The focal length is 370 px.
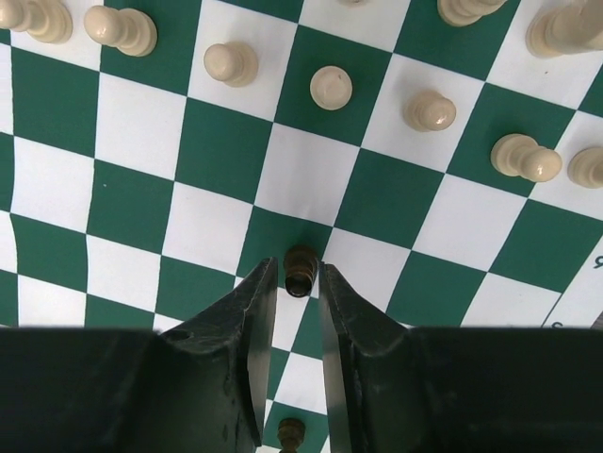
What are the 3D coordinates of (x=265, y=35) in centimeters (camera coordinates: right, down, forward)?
(-1.4, -7.2, 13.8)

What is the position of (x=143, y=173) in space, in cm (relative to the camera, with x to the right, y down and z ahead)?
(-7.0, -2.3, 16.2)

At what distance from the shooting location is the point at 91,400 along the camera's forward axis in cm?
3.0

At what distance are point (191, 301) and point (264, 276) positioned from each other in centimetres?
8.0

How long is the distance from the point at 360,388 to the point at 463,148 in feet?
0.40

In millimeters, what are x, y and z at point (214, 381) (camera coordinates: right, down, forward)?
(-12, 21, 51)

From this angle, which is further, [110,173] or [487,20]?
[110,173]

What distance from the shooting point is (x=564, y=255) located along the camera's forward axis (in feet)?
0.53

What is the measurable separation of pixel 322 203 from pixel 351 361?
10.8cm

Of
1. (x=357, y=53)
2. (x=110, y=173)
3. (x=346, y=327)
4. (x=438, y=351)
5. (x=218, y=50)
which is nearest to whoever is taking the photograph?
(x=438, y=351)

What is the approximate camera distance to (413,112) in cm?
13.6

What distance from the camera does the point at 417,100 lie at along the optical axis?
13.5 centimetres

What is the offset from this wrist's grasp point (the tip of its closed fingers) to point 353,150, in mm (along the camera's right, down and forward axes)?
(24, -49, 2)

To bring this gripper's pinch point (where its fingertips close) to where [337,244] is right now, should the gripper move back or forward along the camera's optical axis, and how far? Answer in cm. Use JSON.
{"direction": "forward", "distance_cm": 1.9}

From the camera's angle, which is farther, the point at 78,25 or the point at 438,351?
the point at 78,25

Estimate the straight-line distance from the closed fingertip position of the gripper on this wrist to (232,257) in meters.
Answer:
0.04

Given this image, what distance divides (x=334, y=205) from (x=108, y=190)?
0.336 feet

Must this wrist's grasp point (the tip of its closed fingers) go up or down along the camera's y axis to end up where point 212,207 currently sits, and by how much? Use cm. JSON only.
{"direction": "up", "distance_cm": 2.6}

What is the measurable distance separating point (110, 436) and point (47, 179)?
0.575 ft

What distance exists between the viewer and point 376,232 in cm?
16.4

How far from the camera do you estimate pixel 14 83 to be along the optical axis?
0.501ft

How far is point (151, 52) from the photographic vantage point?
0.469 ft

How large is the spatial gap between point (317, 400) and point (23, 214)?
0.581 ft

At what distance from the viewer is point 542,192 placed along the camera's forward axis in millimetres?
152

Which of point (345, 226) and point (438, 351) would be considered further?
point (345, 226)

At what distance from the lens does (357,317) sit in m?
0.09

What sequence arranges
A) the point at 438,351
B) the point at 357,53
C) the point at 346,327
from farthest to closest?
the point at 357,53
the point at 346,327
the point at 438,351
